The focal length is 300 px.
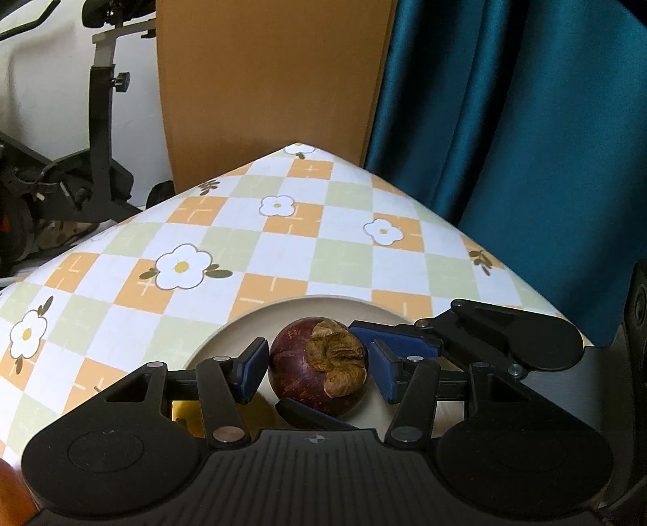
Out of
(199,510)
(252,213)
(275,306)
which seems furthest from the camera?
(252,213)

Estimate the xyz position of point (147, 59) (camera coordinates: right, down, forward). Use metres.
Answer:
(-0.545, -0.667, 0.645)

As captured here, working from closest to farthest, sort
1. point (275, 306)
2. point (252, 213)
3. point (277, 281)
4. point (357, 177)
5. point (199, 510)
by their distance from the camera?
point (199, 510)
point (275, 306)
point (277, 281)
point (252, 213)
point (357, 177)

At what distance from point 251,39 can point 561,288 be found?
48.1 centimetres

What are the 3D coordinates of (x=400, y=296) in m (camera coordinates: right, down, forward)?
(0.062, 0.017, 0.241)

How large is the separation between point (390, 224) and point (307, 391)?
0.717 feet

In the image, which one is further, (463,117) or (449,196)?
(449,196)

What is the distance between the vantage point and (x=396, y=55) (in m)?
0.327

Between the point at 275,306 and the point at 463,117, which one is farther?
the point at 463,117

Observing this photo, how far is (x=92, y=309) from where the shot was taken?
19.8 centimetres

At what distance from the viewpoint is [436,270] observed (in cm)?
26.6

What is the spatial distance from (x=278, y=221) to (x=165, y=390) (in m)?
0.230

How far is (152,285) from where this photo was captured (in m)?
0.224

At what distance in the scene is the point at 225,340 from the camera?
178 millimetres

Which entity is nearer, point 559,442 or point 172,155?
point 559,442

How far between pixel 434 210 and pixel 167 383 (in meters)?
0.467

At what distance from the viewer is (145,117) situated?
2.539 feet

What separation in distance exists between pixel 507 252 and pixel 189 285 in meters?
0.359

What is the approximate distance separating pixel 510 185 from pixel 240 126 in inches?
13.76

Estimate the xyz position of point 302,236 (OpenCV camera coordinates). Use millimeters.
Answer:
(-20, -35, 279)

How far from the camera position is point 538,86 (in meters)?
0.211

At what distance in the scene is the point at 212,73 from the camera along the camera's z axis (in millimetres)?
296

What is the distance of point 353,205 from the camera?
32.2 centimetres
